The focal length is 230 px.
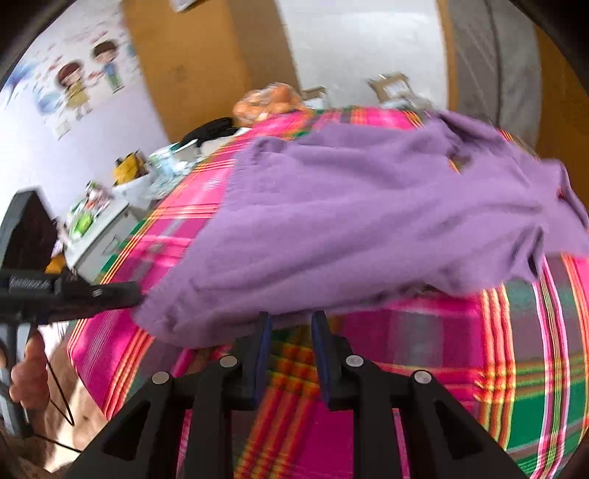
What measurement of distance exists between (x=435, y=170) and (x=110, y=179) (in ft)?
5.16

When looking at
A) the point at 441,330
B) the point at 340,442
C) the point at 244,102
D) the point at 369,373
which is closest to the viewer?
the point at 369,373

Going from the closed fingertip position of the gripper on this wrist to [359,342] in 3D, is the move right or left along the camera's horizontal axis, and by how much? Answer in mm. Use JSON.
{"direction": "right", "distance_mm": 40}

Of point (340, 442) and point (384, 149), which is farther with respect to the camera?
point (384, 149)

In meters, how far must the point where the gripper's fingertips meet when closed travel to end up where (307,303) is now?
0.01

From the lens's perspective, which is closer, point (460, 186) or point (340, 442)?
point (340, 442)

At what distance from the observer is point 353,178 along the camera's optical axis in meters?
0.21

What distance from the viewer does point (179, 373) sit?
134mm

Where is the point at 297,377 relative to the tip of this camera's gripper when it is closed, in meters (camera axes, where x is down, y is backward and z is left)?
(0.033, 0.010, -0.002)

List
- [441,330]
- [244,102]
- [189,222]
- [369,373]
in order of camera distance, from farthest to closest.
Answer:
[244,102] → [189,222] → [441,330] → [369,373]

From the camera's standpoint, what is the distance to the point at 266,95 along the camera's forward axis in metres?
0.70

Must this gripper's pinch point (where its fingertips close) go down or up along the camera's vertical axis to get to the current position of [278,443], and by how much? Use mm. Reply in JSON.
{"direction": "down", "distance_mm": 65}

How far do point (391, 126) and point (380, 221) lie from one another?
1.113ft

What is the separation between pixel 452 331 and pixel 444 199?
11.5cm

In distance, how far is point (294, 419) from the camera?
102 millimetres

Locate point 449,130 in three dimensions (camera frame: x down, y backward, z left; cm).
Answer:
(-18.0, -22.3, -22.1)

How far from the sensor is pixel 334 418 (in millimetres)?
98

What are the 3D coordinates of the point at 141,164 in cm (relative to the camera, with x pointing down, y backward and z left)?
(-52.4, -97.4, 83.8)

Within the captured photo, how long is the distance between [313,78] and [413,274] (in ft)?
5.07

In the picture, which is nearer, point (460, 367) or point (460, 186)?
point (460, 367)

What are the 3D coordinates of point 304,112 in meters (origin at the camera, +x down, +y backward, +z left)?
(-0.406, -0.536, -0.035)

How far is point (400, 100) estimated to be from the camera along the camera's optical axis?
0.87 metres

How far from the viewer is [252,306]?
0.14 m

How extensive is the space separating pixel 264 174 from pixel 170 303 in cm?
17.4

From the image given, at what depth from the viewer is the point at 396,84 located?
33.23 inches

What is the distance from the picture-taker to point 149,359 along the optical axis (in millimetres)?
146

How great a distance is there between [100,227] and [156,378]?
1048 mm
